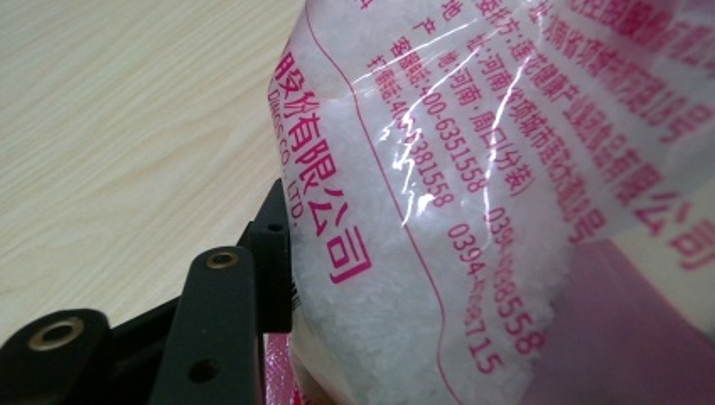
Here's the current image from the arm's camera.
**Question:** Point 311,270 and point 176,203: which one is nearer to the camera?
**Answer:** point 311,270

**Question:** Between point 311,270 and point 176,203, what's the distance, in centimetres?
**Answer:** 11.8 cm

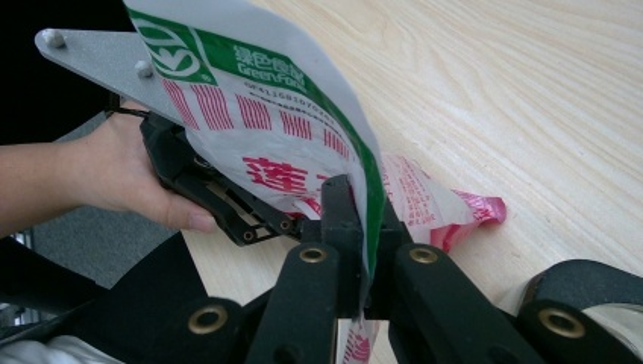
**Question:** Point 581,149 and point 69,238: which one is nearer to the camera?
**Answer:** point 581,149

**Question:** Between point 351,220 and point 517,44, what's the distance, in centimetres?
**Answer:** 25.3 cm

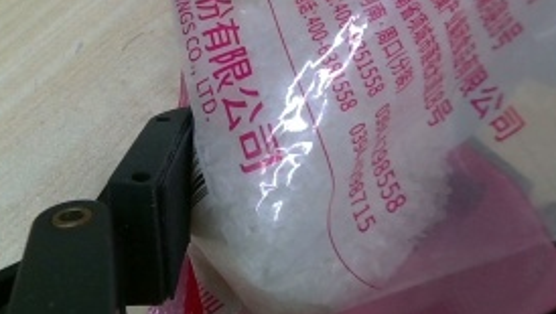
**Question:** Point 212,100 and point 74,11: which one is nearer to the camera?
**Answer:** point 212,100

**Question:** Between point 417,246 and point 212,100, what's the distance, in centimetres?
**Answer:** 4.6 cm

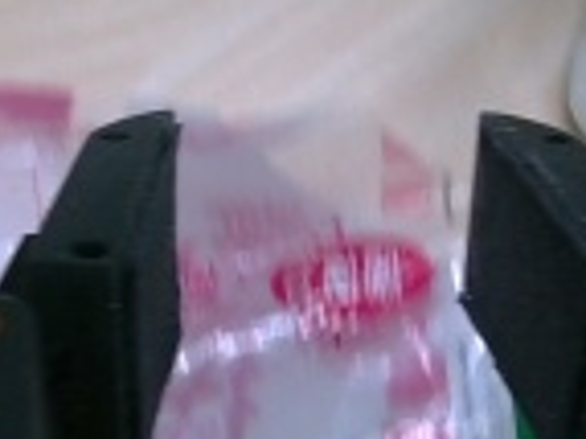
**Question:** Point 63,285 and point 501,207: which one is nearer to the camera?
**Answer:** point 63,285

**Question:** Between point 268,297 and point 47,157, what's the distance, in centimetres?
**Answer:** 4.9 cm

